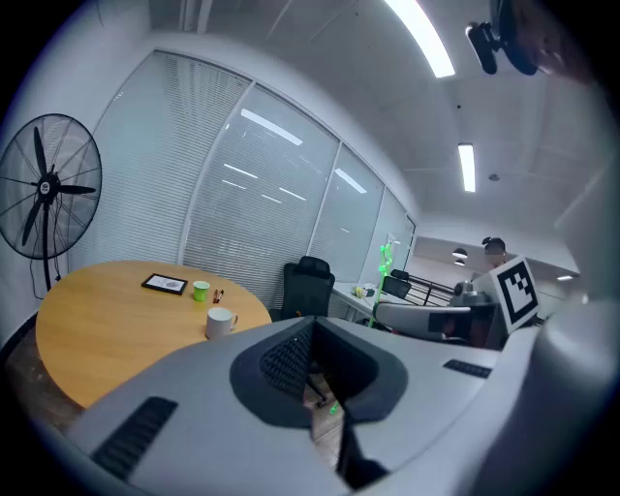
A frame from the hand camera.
- is the spot at pixel (x=381, y=226) nearer to camera compared to the mug @ (x=220, y=322)
Write 1 for yes and 0 for no.
- 0
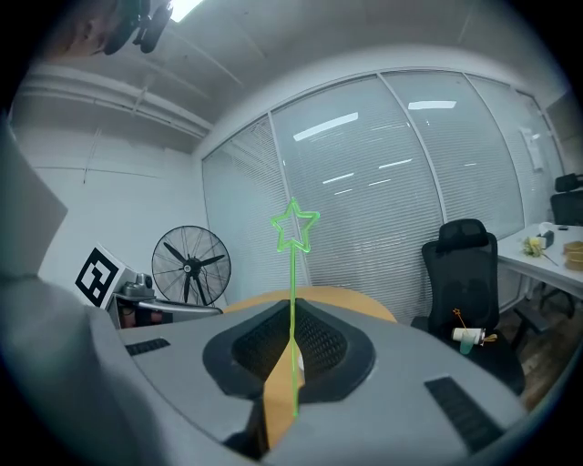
- is the spot at pixel (x=235, y=307) nearer to camera compared to the star stick @ (x=293, y=228)
Write 1 for yes and 0 for no.
- 1
